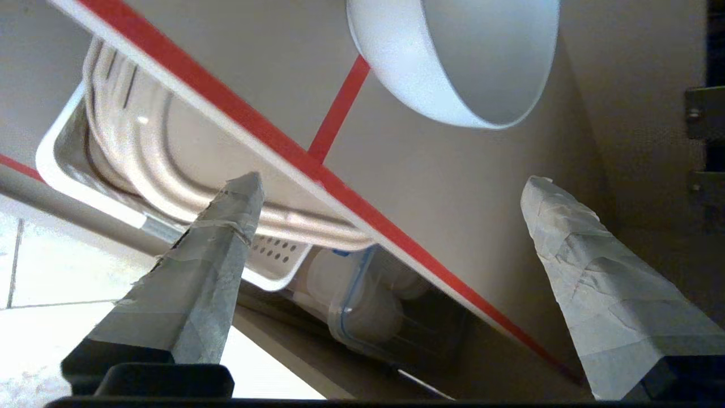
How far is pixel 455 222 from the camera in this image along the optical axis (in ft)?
0.831

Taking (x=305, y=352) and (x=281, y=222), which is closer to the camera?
(x=281, y=222)

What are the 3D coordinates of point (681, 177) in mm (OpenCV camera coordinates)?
(380, -38, 425)

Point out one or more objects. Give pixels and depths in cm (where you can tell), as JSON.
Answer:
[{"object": "dish", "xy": [453, 62], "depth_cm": 17.2}, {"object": "white perforated basket", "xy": [271, 261], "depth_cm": 44.3}, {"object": "clear lidded container", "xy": [352, 306]}]

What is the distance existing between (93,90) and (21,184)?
0.284 m

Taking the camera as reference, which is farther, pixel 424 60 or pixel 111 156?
pixel 111 156

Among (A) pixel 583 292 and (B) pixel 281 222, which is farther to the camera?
(B) pixel 281 222

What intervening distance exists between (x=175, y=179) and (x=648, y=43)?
1.270 feet

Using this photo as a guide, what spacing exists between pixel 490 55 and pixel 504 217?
6.30 inches

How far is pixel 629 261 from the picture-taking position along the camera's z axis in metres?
0.086

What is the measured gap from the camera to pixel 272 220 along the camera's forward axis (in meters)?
0.262

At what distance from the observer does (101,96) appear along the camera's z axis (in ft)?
0.675

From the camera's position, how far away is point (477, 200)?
0.269 meters

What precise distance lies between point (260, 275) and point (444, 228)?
0.232 m

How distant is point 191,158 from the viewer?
0.726 ft

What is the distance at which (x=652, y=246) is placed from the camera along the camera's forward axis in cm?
54.0

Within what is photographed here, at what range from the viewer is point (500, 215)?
296mm

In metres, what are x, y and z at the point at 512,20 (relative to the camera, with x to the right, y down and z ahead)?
(0.075, -0.094, 0.180)
